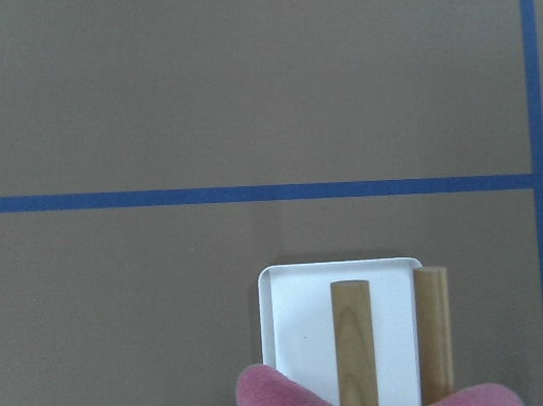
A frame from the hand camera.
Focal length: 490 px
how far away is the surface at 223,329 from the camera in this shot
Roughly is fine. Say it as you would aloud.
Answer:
Three hundred eleven millimetres.
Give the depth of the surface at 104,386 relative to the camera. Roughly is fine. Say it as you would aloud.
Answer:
Three hundred eight millimetres.
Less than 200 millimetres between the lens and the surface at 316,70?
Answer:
No.
